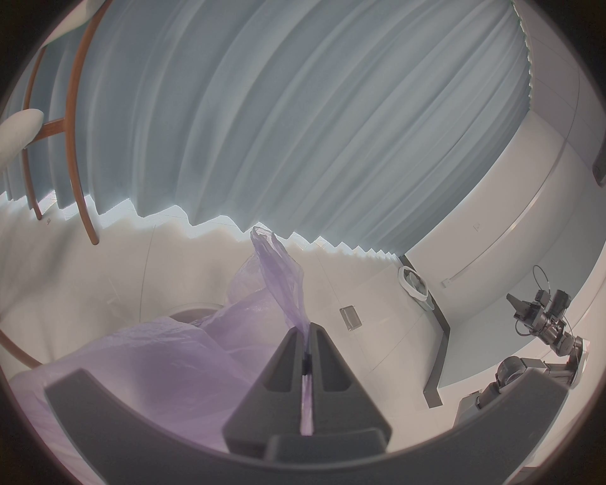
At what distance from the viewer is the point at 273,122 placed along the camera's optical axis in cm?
45.8

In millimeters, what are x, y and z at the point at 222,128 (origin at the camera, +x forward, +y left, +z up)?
(350, 213, 303)

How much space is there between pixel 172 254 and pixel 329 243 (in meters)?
0.905

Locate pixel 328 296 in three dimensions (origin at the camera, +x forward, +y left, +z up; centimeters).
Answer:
(76.0, -12.2, -25.9)

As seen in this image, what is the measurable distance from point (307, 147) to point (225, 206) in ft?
1.352

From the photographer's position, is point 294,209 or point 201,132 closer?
point 201,132

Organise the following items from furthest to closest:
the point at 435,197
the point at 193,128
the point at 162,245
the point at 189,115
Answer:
the point at 435,197, the point at 162,245, the point at 193,128, the point at 189,115

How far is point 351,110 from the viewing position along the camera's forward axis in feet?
1.554

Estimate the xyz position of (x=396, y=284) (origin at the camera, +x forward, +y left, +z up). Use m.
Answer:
(1.322, -0.837, -0.373)

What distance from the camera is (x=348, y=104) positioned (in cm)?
46.4

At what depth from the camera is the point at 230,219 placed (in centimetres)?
73.4

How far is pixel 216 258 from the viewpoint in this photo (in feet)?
1.844

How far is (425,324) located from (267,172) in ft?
5.569

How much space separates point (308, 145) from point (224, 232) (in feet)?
1.614

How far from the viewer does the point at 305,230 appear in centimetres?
88.8

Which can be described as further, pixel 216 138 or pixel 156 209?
pixel 156 209

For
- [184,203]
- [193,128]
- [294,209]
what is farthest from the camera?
[294,209]

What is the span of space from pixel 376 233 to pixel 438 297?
1.225 m

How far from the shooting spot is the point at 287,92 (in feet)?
1.302

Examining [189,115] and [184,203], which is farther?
[184,203]

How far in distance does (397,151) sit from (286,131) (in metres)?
0.592

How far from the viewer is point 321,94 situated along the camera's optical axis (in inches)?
14.72

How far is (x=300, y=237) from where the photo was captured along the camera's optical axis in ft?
3.149
